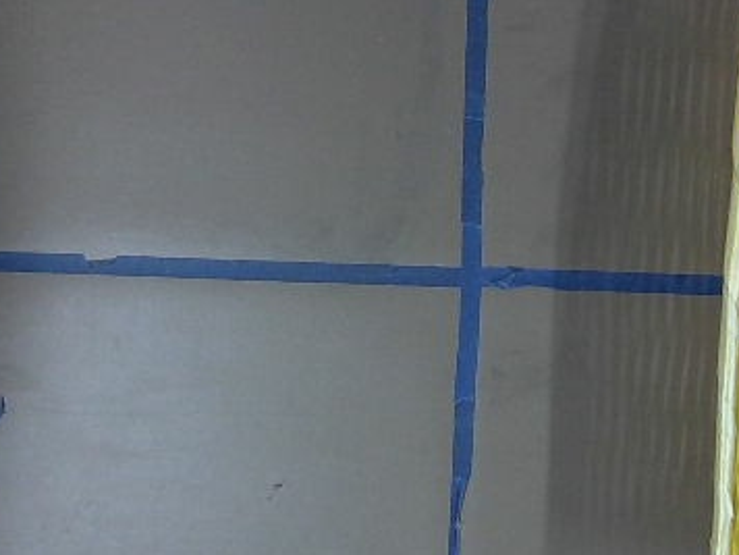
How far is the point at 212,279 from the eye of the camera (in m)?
0.486

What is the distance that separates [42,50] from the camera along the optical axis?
0.484 metres

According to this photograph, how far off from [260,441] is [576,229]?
0.623ft

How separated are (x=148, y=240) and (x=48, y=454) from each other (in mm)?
122

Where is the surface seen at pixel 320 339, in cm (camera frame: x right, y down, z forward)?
(-2.4, 3.1, 48.2)

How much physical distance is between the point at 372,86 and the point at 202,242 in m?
0.113

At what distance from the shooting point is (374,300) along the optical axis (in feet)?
1.566

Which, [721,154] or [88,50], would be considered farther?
[88,50]

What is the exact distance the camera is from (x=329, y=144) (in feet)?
1.550

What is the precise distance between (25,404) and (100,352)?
0.048 metres

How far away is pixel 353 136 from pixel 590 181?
0.382 ft

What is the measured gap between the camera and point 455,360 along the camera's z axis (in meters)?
0.476

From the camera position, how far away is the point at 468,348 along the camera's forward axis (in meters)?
0.474

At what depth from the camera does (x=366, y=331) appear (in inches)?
18.87

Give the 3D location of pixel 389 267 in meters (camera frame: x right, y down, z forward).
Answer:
(0.010, -0.005, 0.475)

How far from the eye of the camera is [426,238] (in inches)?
18.57

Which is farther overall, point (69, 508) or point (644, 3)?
point (69, 508)

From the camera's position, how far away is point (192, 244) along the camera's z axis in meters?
0.485

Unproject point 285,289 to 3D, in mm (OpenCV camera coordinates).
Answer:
(-41, 6, 482)

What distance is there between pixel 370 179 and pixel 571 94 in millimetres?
105

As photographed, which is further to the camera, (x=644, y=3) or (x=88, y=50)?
(x=88, y=50)
